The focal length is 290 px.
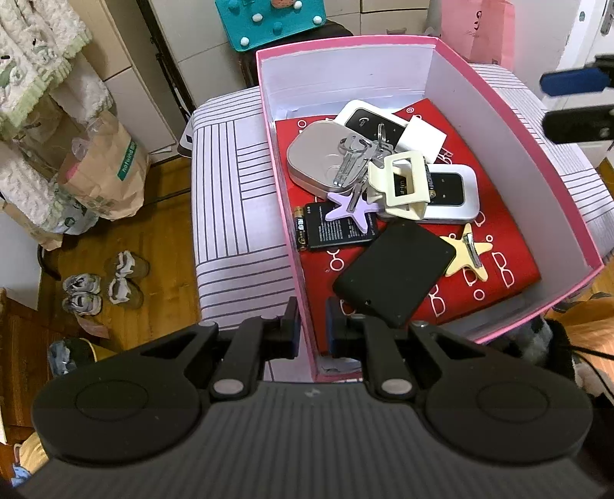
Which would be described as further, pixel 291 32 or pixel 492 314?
pixel 291 32

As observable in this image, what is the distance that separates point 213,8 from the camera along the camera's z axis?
0.658 m

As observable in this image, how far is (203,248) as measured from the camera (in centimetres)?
27.0

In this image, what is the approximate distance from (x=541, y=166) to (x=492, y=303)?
0.120 meters

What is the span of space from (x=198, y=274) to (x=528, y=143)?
1.051 feet

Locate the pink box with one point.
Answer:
(568, 215)

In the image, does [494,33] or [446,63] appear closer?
[446,63]

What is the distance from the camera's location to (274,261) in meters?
0.256

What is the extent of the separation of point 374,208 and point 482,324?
0.140 metres

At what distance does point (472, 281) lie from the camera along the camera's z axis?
8.18 inches

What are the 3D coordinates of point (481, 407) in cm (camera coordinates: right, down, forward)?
(3.8, 3.8, 4.6)

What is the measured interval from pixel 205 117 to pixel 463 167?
1.114 ft

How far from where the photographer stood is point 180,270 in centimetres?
100.9

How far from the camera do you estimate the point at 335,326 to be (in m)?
0.102

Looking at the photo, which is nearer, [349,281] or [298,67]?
[349,281]

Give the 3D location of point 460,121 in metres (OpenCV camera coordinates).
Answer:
(0.166, -0.129, 0.268)

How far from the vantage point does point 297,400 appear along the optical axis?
0.177 ft

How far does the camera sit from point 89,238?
112.9cm
